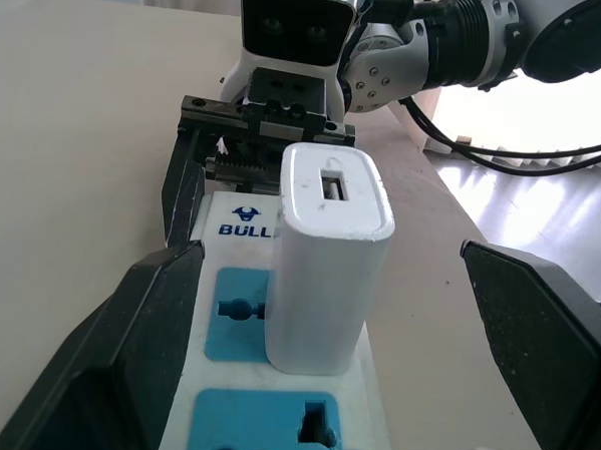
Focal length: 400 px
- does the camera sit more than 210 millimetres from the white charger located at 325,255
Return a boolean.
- False
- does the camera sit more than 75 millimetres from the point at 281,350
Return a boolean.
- True
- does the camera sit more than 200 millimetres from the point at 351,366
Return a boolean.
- False
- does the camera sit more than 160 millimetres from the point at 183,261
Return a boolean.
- False
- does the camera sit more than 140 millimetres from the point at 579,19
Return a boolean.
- True
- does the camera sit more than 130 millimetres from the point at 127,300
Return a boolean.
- False
